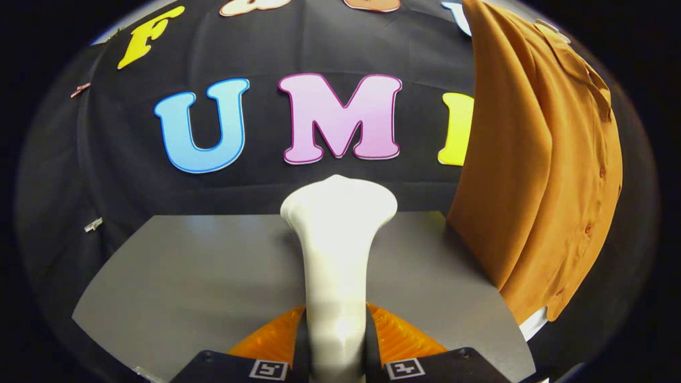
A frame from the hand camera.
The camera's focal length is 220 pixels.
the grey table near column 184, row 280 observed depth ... 0.178 meters
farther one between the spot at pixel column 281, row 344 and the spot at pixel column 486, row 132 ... the spot at pixel column 486, row 132
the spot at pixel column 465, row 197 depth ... 0.220 meters
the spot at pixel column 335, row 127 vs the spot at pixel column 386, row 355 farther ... the spot at pixel column 335, row 127
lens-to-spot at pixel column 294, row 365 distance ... 0.063 meters
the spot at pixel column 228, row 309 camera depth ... 0.152 meters
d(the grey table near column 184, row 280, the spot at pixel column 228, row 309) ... 0.076 meters
